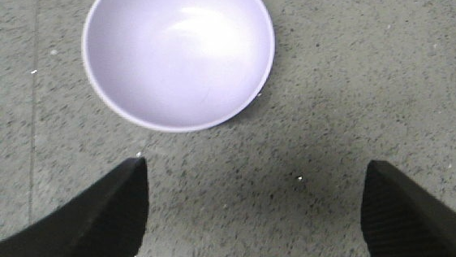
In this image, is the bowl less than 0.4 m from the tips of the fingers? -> yes
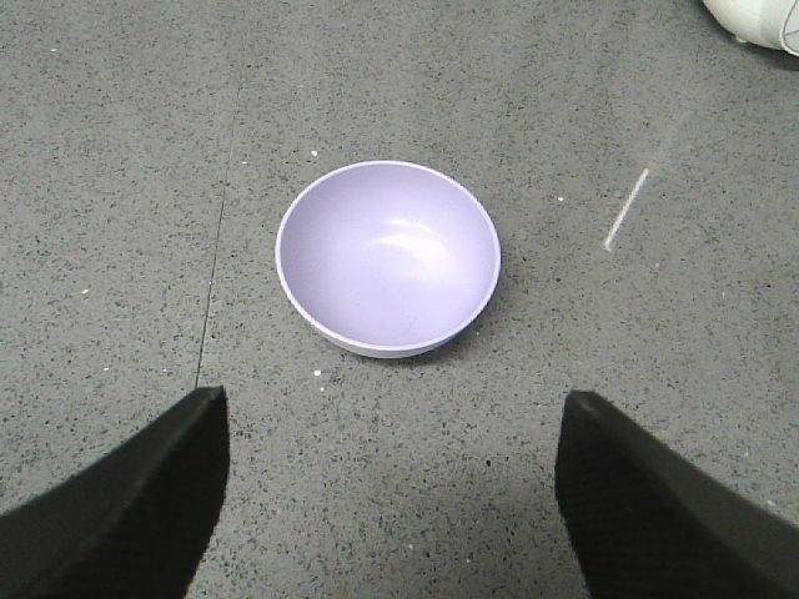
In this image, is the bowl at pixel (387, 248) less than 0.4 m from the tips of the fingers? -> yes
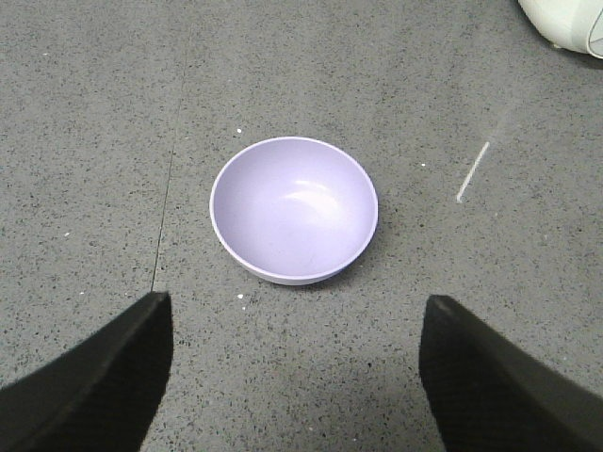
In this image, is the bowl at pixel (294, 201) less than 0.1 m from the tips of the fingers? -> no
